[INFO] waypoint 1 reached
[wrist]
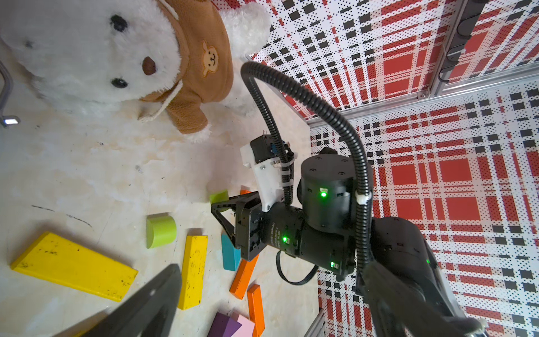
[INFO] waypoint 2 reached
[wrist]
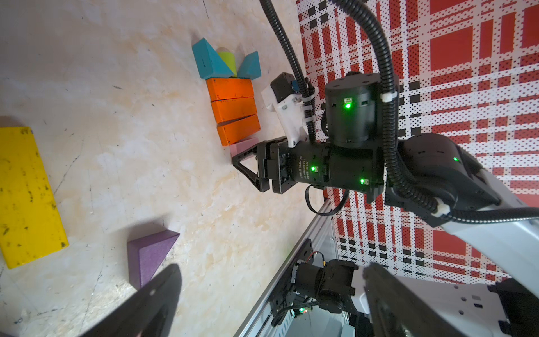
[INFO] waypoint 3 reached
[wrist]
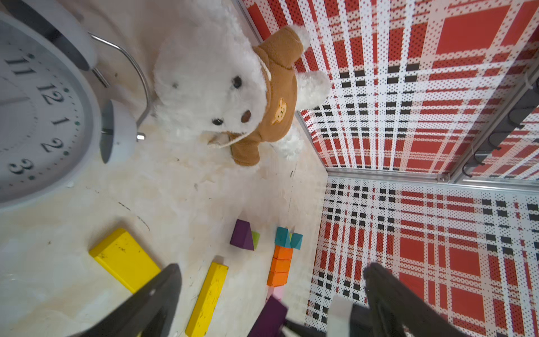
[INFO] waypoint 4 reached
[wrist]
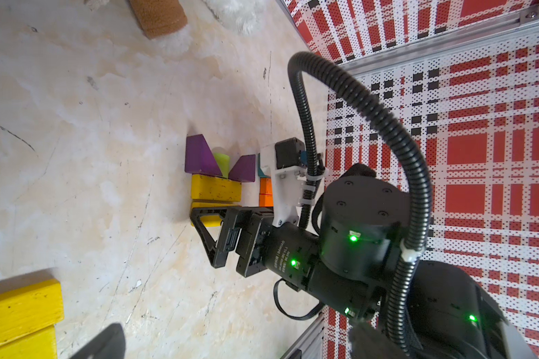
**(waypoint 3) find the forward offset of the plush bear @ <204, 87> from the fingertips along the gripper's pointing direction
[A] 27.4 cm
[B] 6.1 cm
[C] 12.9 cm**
C

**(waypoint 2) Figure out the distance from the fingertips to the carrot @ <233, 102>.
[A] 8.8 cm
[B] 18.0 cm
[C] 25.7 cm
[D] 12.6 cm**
C

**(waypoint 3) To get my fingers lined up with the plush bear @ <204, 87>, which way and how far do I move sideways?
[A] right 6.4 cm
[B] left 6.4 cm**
B

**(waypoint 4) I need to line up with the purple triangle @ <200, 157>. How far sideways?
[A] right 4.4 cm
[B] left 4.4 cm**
B

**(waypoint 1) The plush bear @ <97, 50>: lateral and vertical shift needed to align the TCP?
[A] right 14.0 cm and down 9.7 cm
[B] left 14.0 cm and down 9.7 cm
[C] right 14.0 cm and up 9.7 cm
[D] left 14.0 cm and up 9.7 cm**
D

